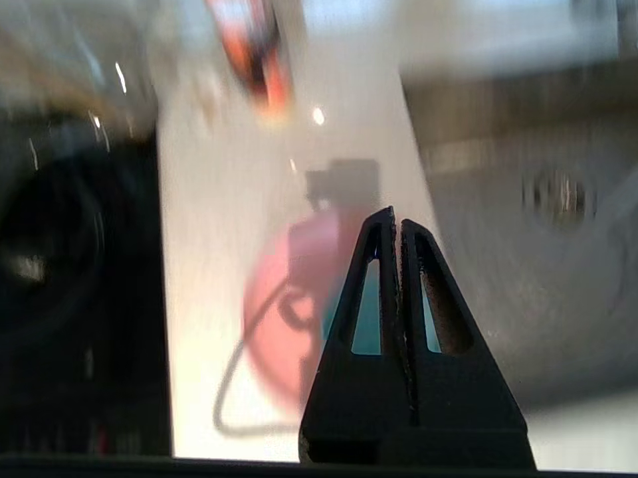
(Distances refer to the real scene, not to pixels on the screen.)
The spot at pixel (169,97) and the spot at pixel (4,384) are 34.7 cm apart.
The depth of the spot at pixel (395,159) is 47.7 cm.
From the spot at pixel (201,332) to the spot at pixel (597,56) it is 55.8 cm.
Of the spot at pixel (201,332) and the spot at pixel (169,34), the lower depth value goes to the spot at pixel (201,332).
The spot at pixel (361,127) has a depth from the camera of 49.4 cm.
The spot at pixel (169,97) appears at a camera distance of 52.6 cm.
